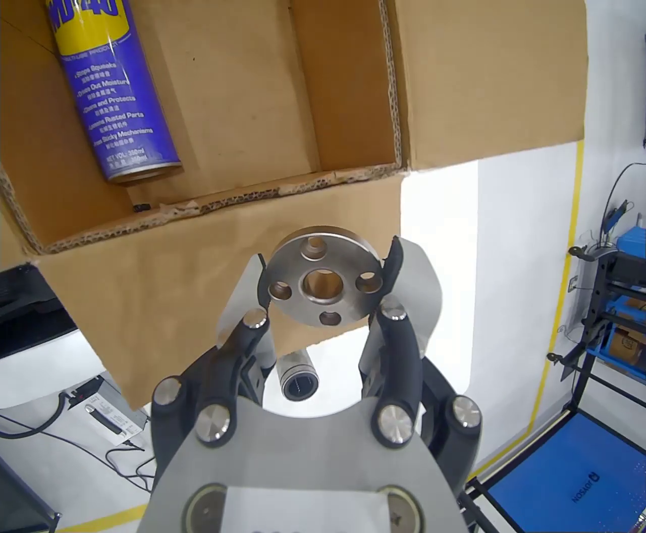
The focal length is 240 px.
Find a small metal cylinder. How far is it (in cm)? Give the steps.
Pixel: (297, 374)
Opposite edges: (280, 382), (314, 370)
Size in the image = √((314 - 280)² + (382 - 370)²) = 36 px
True size ≈ 4.8 cm
Distance from the camera = focal length × true size / size in the image = 240 × 4.8 / 36 = 32.0 cm
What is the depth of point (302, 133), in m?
0.288
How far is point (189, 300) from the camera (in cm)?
15.9
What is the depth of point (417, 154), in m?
0.164
